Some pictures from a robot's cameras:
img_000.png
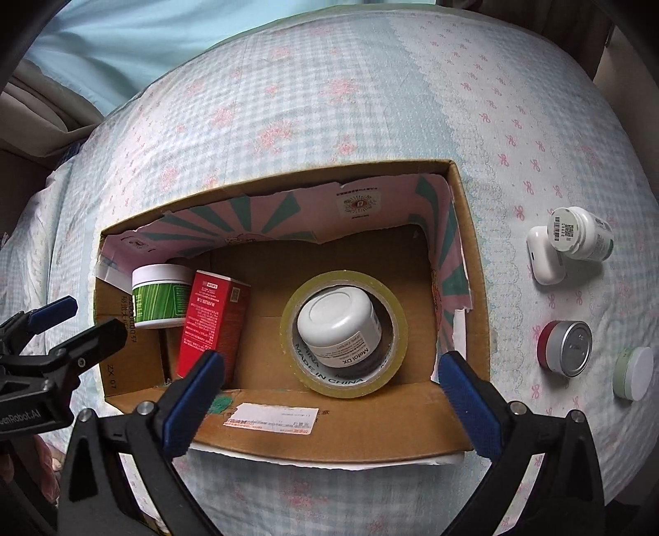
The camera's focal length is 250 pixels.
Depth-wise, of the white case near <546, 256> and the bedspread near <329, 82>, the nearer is the white case.
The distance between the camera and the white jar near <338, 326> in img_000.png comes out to 16.1 centimeters.
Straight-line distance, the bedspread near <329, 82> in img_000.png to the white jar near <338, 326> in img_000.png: 29.9 centimeters.
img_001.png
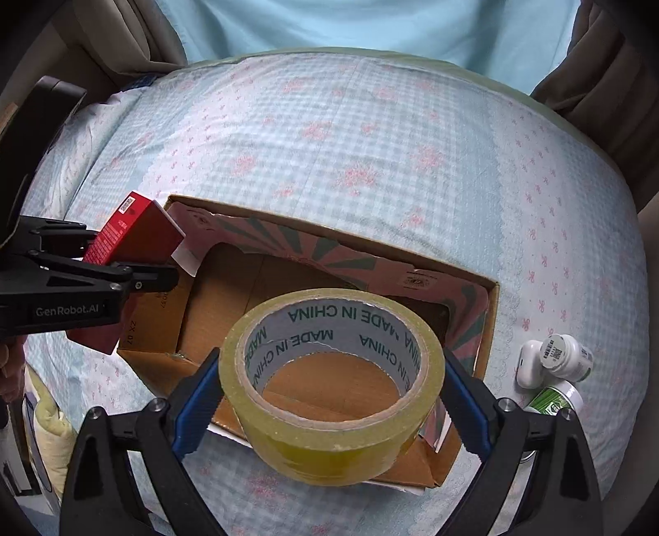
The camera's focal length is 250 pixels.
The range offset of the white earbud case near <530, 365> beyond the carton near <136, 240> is 8.4 centimeters.
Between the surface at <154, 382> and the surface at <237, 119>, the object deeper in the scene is the surface at <237, 119>.
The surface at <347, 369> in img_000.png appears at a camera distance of 17.5 centimeters.
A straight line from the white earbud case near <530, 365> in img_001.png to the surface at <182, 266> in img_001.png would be 41.2 centimeters long.
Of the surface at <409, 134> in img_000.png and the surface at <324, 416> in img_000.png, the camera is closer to the surface at <324, 416> in img_000.png.
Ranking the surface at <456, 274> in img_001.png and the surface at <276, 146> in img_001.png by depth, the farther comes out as the surface at <276, 146> in img_001.png.
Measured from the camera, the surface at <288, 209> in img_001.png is 30.0 centimeters away.
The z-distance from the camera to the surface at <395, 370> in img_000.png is 16.8 centimeters.
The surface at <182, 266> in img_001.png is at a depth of 24.8 centimeters.
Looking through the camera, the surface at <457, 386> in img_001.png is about 8.5 centimeters away.
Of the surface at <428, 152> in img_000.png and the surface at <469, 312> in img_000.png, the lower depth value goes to the surface at <469, 312> in img_000.png.
